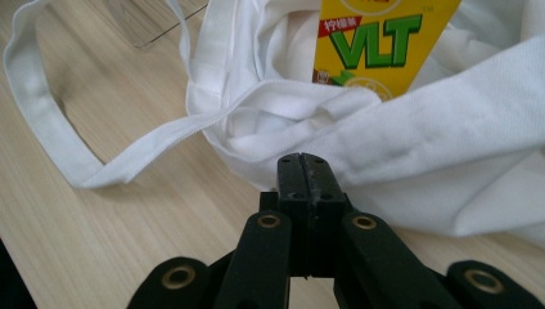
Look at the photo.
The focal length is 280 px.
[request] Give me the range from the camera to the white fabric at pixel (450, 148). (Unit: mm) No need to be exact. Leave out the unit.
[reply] 116
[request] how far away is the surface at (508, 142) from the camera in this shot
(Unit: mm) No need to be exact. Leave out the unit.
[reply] 108
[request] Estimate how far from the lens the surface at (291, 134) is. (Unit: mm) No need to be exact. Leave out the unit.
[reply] 145
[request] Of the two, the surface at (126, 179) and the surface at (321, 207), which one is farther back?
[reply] surface at (126, 179)
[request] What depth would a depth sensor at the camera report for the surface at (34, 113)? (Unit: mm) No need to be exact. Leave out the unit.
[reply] 214
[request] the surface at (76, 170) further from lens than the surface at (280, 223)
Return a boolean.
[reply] true
